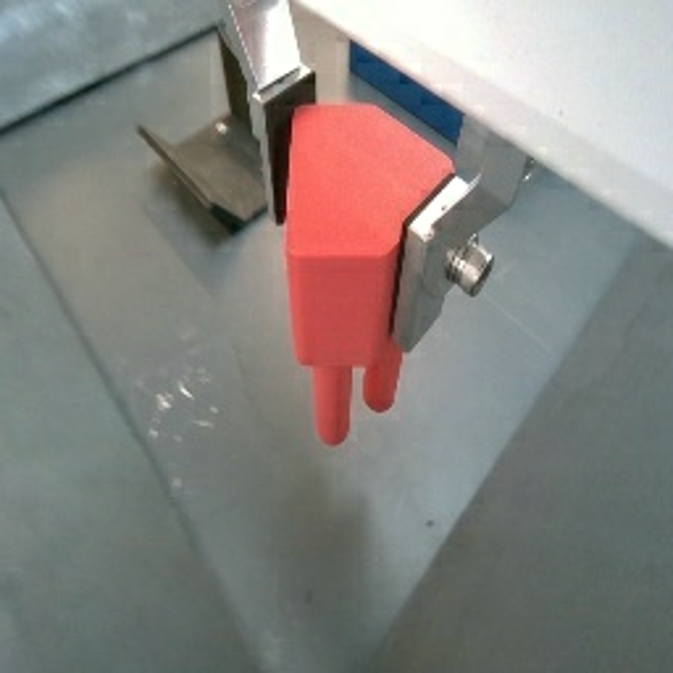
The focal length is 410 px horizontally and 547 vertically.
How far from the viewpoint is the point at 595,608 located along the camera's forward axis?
15.6 cm

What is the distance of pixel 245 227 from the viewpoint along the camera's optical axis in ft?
1.198

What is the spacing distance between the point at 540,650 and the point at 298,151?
0.165 metres

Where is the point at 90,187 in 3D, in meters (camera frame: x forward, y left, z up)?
(0.393, 0.230, 0.108)

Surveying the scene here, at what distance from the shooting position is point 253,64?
126 millimetres

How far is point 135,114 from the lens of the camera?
45.2 cm

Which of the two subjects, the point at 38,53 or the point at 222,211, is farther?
the point at 38,53

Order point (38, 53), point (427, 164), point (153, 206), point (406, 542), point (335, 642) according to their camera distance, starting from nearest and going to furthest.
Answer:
point (427, 164) → point (335, 642) → point (406, 542) → point (153, 206) → point (38, 53)

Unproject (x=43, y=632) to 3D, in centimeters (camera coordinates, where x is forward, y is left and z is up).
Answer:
(16.1, 11.3, -8.8)

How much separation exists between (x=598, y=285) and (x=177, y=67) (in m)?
0.488

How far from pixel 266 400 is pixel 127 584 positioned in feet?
0.389

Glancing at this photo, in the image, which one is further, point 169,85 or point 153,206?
point 169,85

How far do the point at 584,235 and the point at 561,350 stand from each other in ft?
0.348

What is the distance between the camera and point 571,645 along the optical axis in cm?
15.2

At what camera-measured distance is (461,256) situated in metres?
0.108

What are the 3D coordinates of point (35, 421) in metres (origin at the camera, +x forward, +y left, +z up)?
(0.226, 0.163, -0.036)

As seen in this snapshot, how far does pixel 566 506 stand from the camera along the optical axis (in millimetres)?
196

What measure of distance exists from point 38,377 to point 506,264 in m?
0.344

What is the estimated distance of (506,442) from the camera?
267mm

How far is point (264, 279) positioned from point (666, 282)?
28.8 cm

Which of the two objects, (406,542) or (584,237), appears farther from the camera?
(584,237)

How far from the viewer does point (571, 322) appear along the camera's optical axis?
1.024 ft

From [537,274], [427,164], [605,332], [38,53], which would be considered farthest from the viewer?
[38,53]
